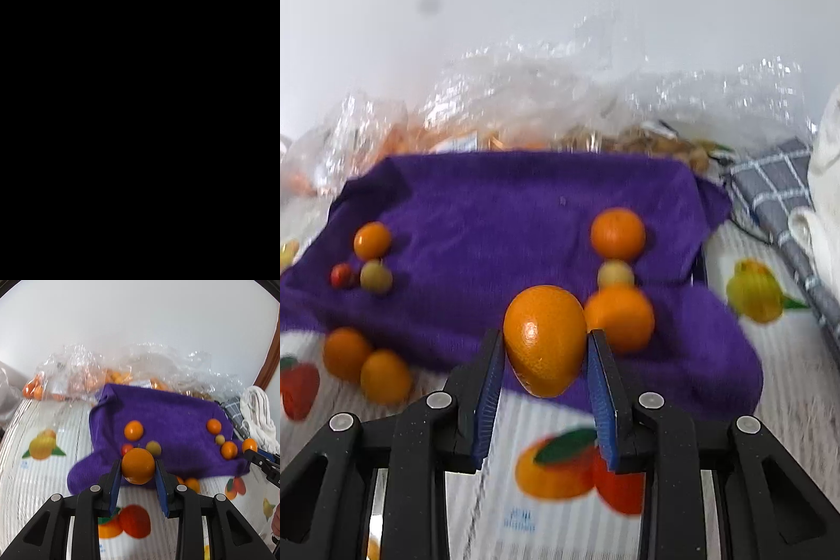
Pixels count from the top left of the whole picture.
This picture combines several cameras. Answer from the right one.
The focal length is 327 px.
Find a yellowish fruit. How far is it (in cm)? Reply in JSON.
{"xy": [615, 274], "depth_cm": 20.8}
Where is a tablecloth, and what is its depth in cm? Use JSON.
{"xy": [485, 505], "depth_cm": 13.6}
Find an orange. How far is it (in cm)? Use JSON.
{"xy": [546, 341], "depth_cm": 10.8}
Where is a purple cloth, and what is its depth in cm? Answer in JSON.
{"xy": [518, 213], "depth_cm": 29.2}
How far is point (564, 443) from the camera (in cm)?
15.9
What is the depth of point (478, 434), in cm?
7.1
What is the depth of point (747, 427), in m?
0.061
